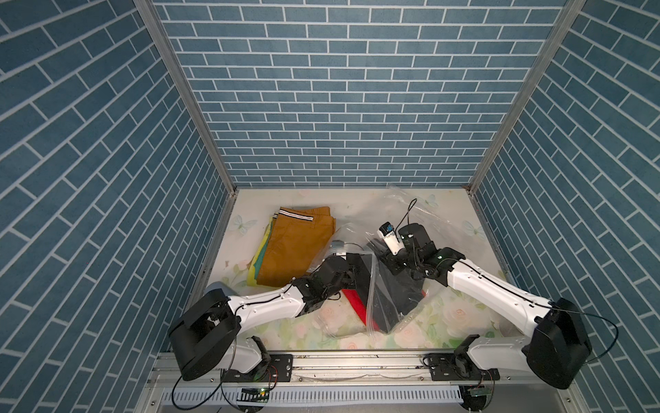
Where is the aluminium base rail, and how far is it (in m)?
(329, 375), 0.744 m
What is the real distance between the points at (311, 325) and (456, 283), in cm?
49.7
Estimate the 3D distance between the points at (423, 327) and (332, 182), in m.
0.741
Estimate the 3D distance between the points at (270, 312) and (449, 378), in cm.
58.0
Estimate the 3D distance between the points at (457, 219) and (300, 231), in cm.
68.4
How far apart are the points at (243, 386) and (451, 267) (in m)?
0.667
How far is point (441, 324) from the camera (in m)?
0.839
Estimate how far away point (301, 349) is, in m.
0.788
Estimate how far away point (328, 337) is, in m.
0.802
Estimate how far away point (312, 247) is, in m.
0.916
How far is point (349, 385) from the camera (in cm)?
72.7
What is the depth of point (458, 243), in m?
1.036
